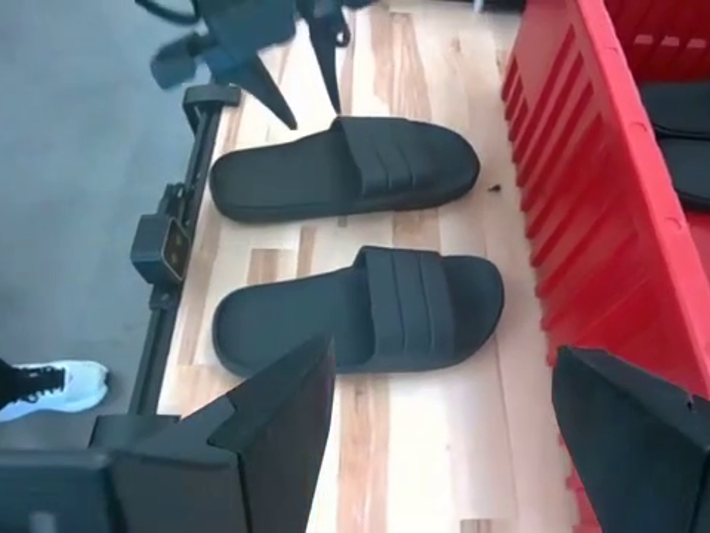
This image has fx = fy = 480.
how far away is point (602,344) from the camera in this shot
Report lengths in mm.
290 mm.
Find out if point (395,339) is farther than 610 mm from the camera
Nope.
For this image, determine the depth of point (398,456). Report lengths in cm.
36.0 cm.
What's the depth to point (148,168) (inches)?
62.2 in.
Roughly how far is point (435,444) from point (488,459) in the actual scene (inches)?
1.6 in.
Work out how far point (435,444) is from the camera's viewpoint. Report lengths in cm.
36.4 cm.
